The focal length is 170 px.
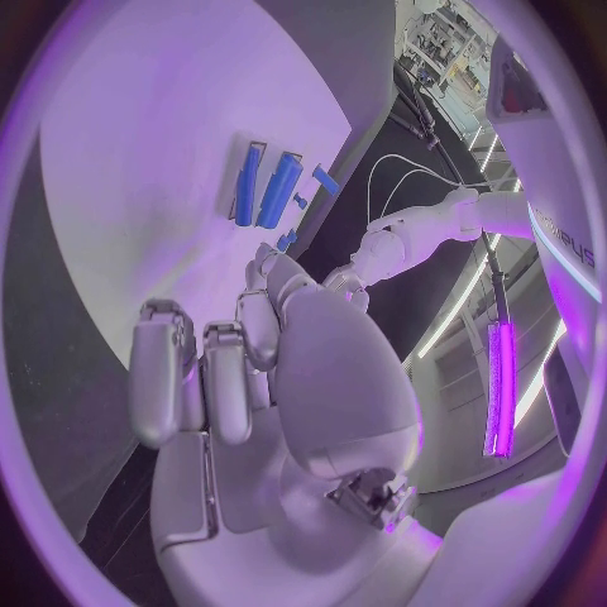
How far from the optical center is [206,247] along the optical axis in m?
0.144

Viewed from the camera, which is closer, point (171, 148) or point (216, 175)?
point (171, 148)

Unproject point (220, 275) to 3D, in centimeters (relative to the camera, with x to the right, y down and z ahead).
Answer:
(-9.7, -2.8, 20.2)

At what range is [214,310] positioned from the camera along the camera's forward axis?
250 mm

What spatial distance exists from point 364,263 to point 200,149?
0.360 meters

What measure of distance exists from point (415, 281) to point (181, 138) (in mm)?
1170

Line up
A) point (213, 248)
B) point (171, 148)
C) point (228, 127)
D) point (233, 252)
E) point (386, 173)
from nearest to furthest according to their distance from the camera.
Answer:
1. point (171, 148)
2. point (228, 127)
3. point (213, 248)
4. point (233, 252)
5. point (386, 173)

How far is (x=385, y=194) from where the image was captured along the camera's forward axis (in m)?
0.608

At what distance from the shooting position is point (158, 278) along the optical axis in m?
0.106

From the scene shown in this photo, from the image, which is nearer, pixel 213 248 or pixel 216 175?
pixel 216 175

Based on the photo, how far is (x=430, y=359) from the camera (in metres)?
2.159

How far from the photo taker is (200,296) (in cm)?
18.5

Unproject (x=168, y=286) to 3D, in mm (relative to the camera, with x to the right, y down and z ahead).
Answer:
(-110, -11, 122)

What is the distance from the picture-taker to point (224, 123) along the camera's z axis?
0.077m

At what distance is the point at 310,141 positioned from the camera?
177mm

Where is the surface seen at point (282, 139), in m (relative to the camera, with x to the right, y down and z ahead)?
(-0.014, -0.125, 0.136)

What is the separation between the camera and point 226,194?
0.395 ft

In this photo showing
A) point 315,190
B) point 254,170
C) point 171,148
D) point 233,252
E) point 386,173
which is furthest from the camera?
point 386,173

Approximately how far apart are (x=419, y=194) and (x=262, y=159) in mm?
750

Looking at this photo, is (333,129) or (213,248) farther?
(333,129)

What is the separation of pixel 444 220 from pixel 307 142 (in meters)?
0.401

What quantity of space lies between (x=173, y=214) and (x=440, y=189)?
877 millimetres

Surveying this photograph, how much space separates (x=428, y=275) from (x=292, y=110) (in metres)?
1.118
